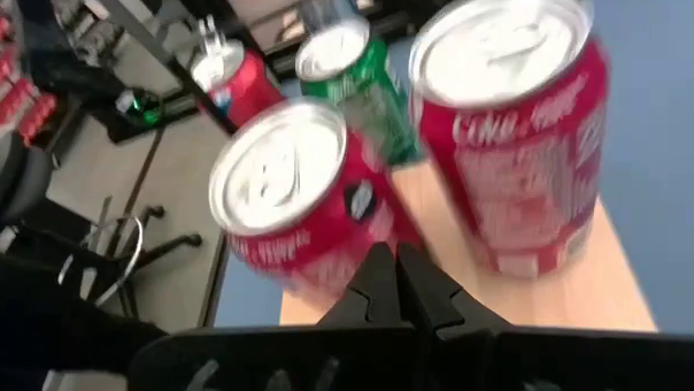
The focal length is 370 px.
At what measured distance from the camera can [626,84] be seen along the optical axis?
0.270 metres

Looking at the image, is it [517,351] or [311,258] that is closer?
[517,351]

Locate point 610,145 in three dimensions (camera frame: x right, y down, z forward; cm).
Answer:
(18.2, -3.5, 24.9)

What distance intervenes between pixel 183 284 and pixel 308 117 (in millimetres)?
1552

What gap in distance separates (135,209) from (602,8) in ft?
6.894

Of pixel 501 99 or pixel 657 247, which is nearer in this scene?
pixel 501 99

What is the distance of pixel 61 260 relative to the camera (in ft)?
5.028

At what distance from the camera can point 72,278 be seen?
5.144 ft

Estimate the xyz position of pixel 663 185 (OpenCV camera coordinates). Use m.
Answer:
(0.195, -0.006, 0.220)

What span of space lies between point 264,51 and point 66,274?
157.2cm

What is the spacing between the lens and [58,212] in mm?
1804

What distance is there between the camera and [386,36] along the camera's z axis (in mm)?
430

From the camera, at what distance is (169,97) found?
0.565 meters

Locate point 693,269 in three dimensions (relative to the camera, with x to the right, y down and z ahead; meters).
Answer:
(0.186, 0.040, 0.191)

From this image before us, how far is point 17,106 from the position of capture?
260.5 cm

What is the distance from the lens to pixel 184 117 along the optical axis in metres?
0.532

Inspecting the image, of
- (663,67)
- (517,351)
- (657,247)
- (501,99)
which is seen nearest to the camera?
(517,351)

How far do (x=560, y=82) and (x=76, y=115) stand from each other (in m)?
3.523

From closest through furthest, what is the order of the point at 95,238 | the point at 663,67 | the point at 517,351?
the point at 517,351 < the point at 663,67 < the point at 95,238

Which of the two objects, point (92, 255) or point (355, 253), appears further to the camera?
point (92, 255)

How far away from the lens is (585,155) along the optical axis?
11.6 centimetres

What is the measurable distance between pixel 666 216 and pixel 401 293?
21.6cm

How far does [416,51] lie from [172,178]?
2.049m
